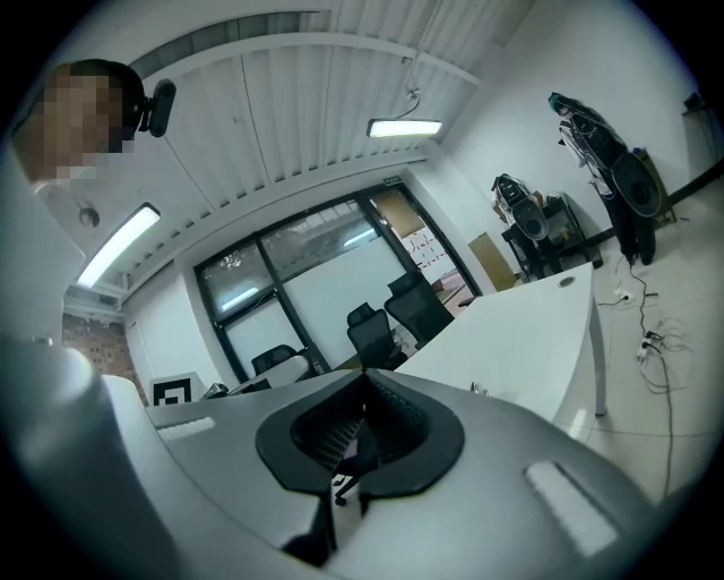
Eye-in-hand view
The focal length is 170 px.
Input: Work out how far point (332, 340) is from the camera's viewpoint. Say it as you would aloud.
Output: six feet
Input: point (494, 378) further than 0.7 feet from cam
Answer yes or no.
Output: yes
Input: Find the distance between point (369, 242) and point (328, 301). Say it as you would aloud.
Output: three feet
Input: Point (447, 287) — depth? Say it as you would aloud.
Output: eight feet
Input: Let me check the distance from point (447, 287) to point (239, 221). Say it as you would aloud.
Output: ten feet
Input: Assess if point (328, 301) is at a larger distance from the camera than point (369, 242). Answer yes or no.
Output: no
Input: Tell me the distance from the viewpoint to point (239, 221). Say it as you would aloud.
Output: six feet
